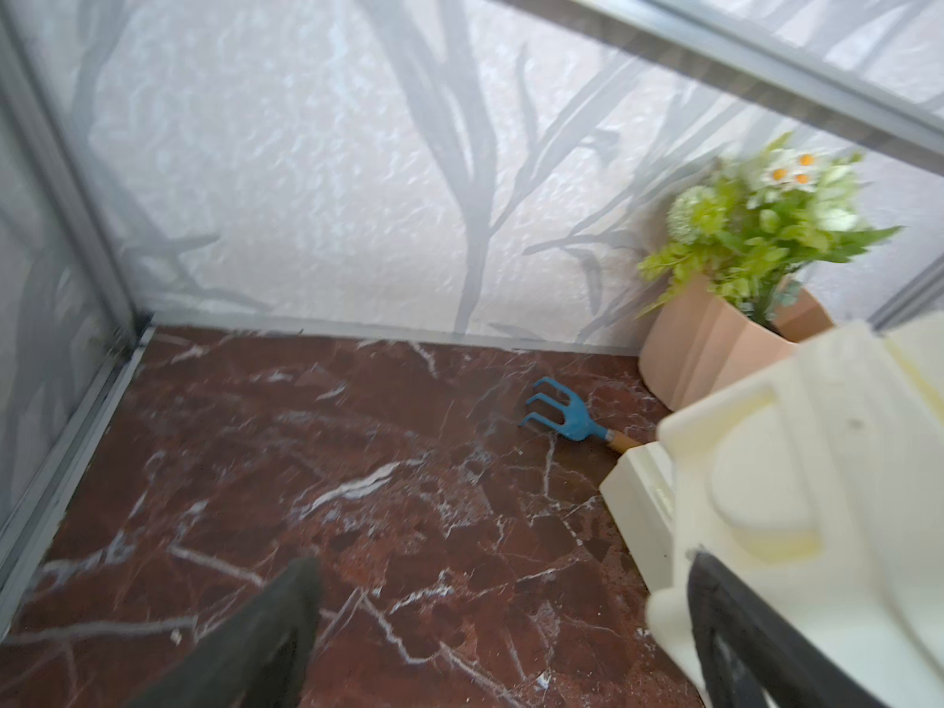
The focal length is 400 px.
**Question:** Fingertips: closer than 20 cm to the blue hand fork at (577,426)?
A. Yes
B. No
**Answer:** B

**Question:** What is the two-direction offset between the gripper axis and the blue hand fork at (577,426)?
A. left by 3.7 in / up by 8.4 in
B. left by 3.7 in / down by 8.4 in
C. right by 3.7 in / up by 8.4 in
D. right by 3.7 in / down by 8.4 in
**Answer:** D

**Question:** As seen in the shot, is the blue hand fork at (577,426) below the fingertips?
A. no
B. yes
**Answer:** A

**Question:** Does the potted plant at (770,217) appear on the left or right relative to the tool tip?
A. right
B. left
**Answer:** A

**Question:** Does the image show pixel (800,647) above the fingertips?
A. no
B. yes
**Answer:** A

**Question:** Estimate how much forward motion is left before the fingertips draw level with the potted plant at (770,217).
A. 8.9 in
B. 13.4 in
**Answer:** B

